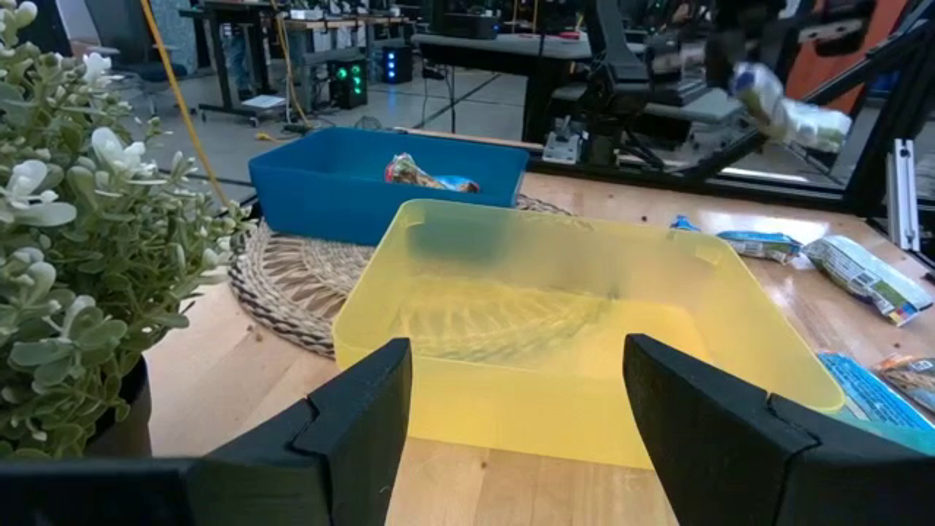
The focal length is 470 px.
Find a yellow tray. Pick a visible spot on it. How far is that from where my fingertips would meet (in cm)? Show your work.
Where the fingertips would meet: at (515, 350), depth ≈ 11.0 cm
Yellow tray: at (570, 336), depth ≈ 36.6 cm
Forward = object depth - fingertip depth = 36.6 - 11.0 = 25.6 cm
Right of the fingertips ≈ 6.7 cm
Down from the fingertips ≈ 3.5 cm
Total distance = √(forward² + right² + down²) = √(25.6² + 6.7² + 3.5²) = 26.7 cm
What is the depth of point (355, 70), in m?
4.886
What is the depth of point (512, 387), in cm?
23.9
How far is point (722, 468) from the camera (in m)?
0.071
